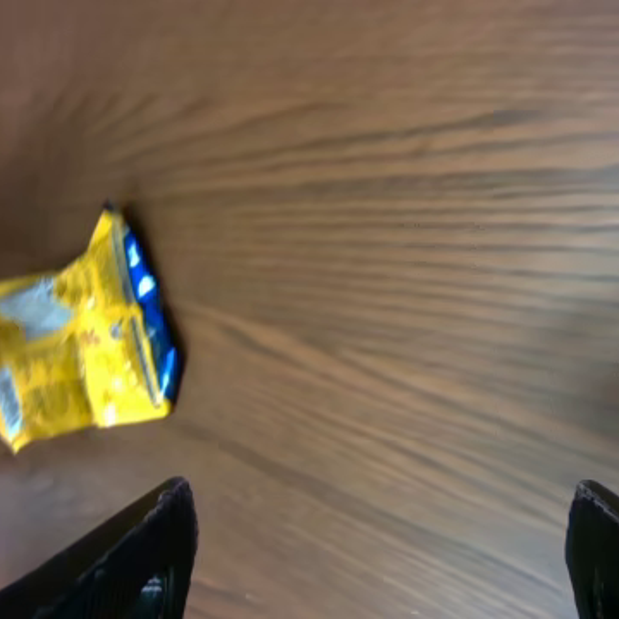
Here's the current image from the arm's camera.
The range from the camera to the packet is 37.1cm.
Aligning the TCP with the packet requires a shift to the left.
